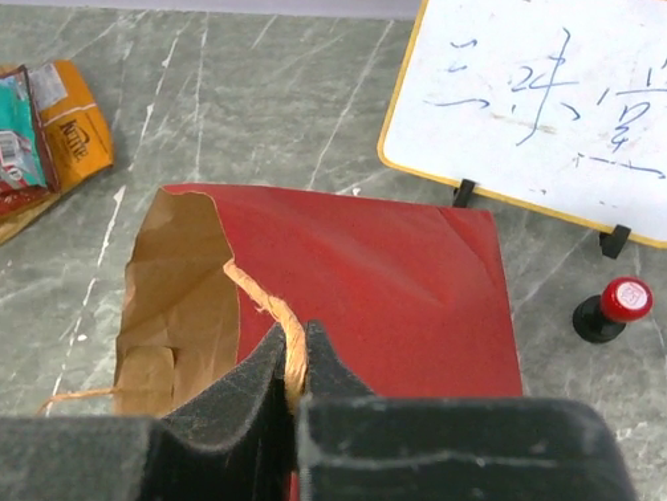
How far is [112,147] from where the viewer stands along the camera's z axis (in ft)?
1.88

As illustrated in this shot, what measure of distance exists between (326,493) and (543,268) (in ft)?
1.70

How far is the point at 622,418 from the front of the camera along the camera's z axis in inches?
17.68

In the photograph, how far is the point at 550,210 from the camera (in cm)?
50.4

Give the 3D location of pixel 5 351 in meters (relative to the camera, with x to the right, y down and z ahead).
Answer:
(-0.327, 0.101, 0.505)

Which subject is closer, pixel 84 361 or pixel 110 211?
pixel 84 361

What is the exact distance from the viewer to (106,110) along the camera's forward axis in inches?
24.66

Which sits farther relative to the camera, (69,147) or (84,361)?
(69,147)

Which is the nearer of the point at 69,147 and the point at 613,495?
the point at 613,495

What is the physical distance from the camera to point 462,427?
36 millimetres

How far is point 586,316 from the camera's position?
1.541 ft

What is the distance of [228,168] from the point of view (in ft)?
1.90

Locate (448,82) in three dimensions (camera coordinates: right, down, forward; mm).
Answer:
(113, -164, 517)

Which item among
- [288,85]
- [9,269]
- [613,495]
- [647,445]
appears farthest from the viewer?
[288,85]

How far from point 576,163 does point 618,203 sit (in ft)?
0.17

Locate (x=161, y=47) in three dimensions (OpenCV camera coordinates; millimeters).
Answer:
(-221, -260, 665)

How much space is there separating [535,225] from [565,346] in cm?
12.5

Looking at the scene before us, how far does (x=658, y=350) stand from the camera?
1.548 feet

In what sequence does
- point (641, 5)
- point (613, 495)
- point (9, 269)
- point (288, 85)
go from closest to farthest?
point (613, 495)
point (641, 5)
point (9, 269)
point (288, 85)

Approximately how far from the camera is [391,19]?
2.165 feet

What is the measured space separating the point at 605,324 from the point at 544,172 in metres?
0.15

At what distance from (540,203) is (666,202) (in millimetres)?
108

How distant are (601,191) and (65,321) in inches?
21.08
